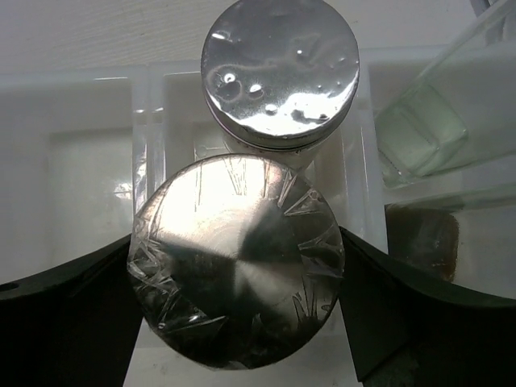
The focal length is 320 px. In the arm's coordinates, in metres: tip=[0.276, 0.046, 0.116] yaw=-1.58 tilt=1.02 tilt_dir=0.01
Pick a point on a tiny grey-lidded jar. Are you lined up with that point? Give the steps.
Tiny grey-lidded jar: at (280, 60)
Spot straight below the gripper: (244, 233)
Error right in the image ≈ 0.014 m
Error up in the image ≈ 0.059 m
Image right, in the arm's axes = (cos(yaw), sin(yaw)) = (cos(-1.58), sin(-1.58)) = (-0.009, -1.000)
Image up, in the arm's axes = (-sin(yaw), cos(yaw)) = (1.000, -0.009)
Move = error right * image right + error up * image up = 0.014 * (-0.009, -1.000) + 0.059 * (1.000, -0.009) = (0.059, -0.015) m
Target = tip + move = (0.276, 0.046) + (0.059, -0.015) = (0.335, 0.031) m
Distance to move = sqrt(0.059^2 + (-0.015)^2) = 0.061 m
Lined up (within 0.02 m)? 0.061 >= 0.02, so no
